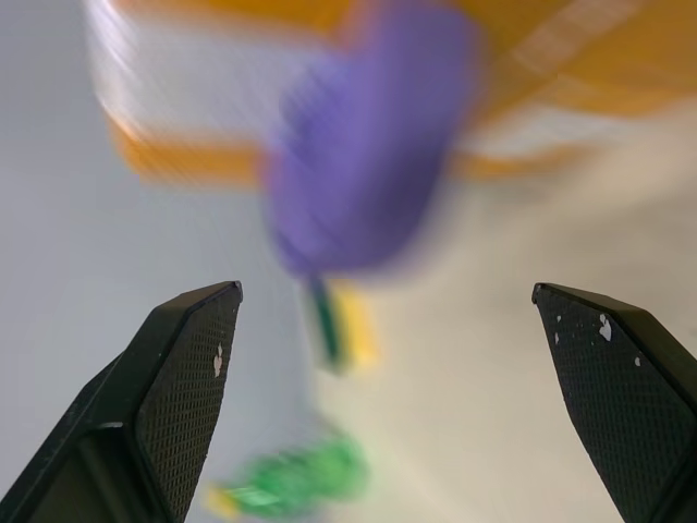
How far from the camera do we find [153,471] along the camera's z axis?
0.061 m

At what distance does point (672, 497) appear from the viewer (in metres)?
0.062

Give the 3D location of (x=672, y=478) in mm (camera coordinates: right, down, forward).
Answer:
(47, 31, 62)

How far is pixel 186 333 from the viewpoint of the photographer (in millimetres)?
72

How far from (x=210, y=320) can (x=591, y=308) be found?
7.4cm

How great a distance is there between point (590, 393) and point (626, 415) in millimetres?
11

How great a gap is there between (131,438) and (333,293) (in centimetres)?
41.5

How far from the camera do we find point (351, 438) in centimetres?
49.4

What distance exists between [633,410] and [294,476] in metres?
0.438

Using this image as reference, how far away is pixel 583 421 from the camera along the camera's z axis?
0.282 feet

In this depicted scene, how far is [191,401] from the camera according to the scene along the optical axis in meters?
0.072

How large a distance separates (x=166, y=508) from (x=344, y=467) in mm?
468

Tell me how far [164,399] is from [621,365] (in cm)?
7.5

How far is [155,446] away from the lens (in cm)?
6.1

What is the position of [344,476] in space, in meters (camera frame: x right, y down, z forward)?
(-0.003, 0.244, 0.488)

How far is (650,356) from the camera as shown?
67 millimetres

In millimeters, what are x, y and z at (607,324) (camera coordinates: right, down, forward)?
(47, 11, 77)

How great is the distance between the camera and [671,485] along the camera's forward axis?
0.062 m
